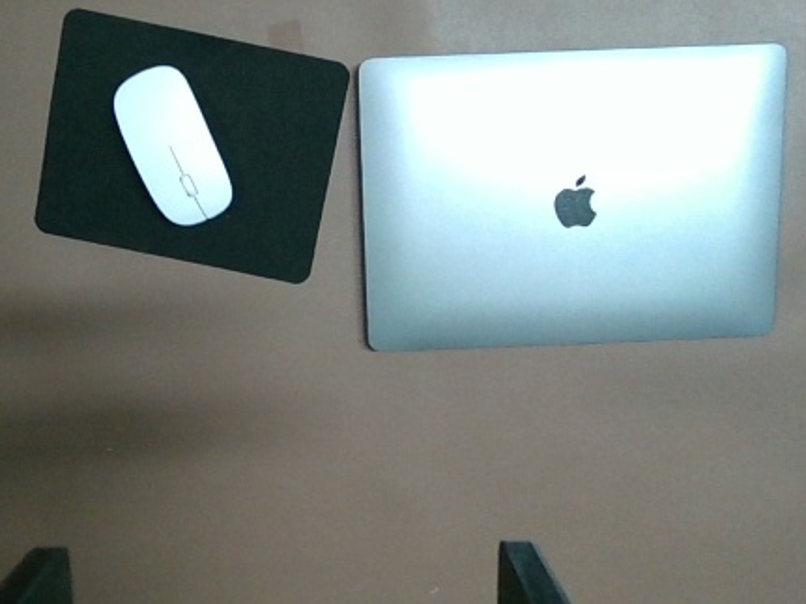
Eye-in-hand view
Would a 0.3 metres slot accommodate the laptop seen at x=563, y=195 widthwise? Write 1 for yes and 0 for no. 1
